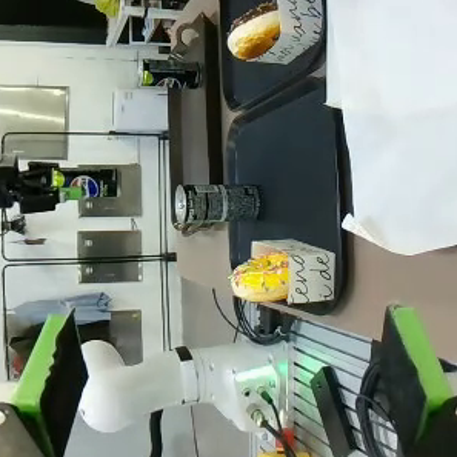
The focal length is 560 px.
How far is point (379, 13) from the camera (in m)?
0.455
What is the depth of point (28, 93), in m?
3.562
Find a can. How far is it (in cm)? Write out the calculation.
Position in the image: (163, 74)
Opposite edges: (138, 72), (200, 76)
Size in pixels = sqrt((200 - 138)**2 + (76 - 72)**2) = 62 px
Physical size ~ 11.5 cm
Depth = focal length * physical size / size in pixels = 560 * 11.5 / 62 = 103.9 cm
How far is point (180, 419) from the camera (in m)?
3.483
